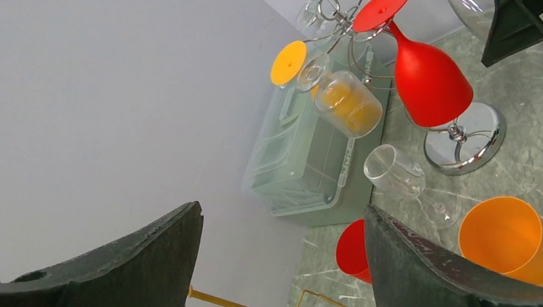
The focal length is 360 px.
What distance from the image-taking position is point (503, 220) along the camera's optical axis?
390mm

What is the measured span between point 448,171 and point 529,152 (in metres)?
0.13

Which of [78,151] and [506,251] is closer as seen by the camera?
[506,251]

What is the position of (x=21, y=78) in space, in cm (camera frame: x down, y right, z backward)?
(-12.5, -41.8, -63.9)

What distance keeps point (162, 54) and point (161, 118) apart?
0.14 m

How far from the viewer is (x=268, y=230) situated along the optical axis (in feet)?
2.72

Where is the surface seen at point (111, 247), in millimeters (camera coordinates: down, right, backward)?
(25, -42, -97)

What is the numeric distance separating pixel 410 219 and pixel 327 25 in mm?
375

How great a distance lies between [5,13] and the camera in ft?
2.13

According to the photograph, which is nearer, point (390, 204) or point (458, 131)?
point (458, 131)

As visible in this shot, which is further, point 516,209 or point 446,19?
point 446,19

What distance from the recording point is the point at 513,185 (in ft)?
1.73

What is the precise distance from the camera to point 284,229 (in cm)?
85.6

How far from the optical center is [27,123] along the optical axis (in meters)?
0.63

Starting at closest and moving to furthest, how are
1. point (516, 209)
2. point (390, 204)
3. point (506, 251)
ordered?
point (516, 209), point (506, 251), point (390, 204)

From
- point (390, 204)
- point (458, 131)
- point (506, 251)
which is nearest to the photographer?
point (506, 251)

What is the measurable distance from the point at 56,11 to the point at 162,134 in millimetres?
285

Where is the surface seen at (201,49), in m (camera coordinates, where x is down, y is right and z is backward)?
(-0.234, -0.155, -0.838)

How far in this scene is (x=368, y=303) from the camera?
24.87 inches

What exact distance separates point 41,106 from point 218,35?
0.40 meters

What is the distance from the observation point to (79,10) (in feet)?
2.34

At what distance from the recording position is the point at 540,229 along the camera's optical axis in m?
0.32

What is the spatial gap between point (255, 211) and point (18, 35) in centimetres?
54.3
